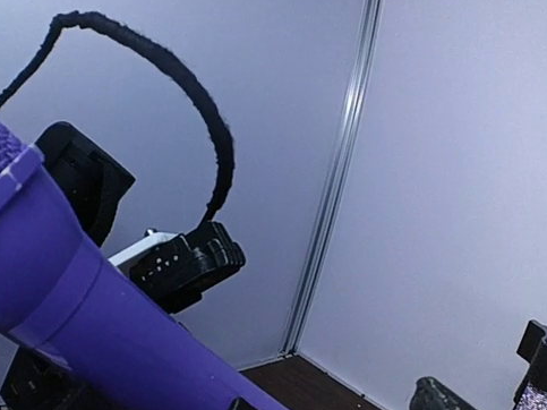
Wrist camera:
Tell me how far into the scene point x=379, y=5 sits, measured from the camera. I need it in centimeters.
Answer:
77.8 cm
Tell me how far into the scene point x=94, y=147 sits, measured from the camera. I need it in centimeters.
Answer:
21.1 cm
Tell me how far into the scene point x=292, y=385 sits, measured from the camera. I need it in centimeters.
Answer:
70.4 cm
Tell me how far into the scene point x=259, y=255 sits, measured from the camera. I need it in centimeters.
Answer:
75.4 cm
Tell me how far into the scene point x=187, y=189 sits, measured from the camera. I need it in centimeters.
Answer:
60.1 cm
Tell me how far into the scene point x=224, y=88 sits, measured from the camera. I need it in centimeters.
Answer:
60.2 cm
